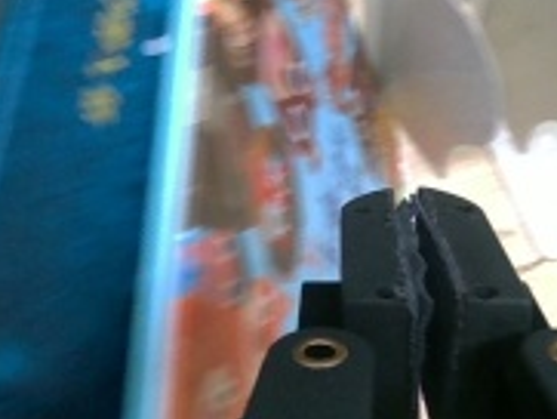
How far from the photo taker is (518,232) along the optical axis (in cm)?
39.3

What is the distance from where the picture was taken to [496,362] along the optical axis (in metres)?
0.078

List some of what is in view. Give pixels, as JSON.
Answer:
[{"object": "picture book", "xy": [96, 140]}]

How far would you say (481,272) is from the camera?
8.4cm

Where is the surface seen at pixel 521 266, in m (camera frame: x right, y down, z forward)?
(0.144, 0.034, 0.384)

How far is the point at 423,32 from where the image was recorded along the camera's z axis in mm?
315

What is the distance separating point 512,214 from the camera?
39.9 centimetres

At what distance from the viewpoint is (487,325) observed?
3.06 inches

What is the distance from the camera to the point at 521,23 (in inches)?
13.65

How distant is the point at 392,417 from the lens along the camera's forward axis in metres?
0.081
